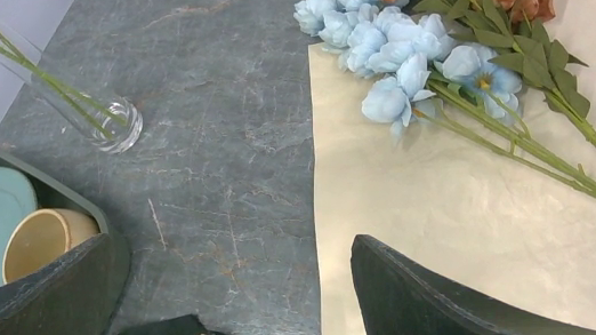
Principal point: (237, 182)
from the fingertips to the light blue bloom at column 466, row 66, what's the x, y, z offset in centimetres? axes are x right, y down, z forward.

(18.4, -11.3, 20.4)

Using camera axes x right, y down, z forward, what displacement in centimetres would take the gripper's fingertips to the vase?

(-14.7, -9.0, 37.6)

